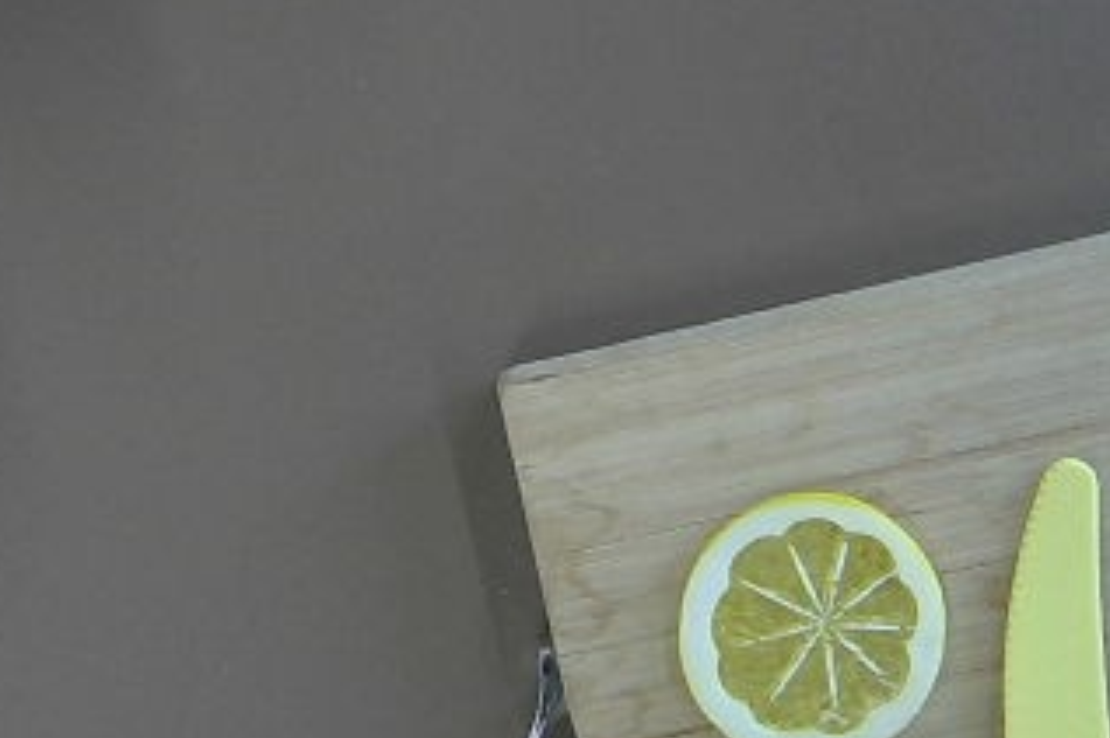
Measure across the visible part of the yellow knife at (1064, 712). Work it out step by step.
Real size ~ 2.2 cm
Opposite edges: (1007, 717), (1108, 709)
Size in pixels = sqrt((1108 - 1007)**2 + (717 - 709)**2) = 101 px
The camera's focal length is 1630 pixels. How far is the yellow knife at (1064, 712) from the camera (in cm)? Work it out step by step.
Depth = focal length * real size / size in pixels = 1630 * 2.2 / 101 = 35.5 cm
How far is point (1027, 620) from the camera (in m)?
0.355
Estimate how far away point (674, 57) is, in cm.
37.6
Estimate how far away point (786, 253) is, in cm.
37.5
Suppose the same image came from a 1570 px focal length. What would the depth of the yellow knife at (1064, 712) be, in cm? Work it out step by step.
Depth = focal length * real size / size in pixels = 1570 * 2.2 / 101 = 34.2 cm
